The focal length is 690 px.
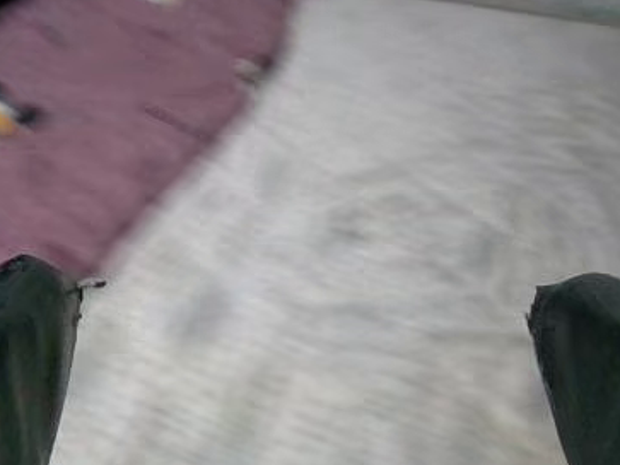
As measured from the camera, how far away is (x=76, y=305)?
3.98 inches

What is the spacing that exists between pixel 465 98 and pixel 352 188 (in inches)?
12.06

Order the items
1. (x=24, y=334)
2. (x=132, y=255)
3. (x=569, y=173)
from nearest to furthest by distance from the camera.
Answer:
(x=24, y=334), (x=132, y=255), (x=569, y=173)

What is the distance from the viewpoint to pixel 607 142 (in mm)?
919

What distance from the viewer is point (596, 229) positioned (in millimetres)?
749

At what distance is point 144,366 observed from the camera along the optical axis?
52.1 centimetres

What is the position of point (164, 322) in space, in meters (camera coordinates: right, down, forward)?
(-0.120, 0.074, 0.565)

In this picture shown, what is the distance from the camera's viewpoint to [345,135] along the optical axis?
86.8 centimetres

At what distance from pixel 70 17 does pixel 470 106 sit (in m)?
0.583

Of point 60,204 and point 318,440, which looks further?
point 60,204

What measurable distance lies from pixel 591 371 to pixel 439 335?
19.97 inches

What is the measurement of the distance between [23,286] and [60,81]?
2.834ft

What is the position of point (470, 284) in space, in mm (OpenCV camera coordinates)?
(145, 48, 648)

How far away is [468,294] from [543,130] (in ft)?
1.249

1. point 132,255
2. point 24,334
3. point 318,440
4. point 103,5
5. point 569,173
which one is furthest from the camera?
point 103,5

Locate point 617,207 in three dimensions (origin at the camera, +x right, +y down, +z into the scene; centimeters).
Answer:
(33.4, -2.6, 79.1)

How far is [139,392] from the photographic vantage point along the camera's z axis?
0.500 meters

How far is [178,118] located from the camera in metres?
0.828

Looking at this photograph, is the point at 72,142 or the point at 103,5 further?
the point at 103,5

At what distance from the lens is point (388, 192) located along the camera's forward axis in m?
0.771

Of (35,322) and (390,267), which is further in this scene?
(390,267)

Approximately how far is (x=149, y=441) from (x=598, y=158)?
0.663m

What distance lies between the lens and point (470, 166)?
835mm
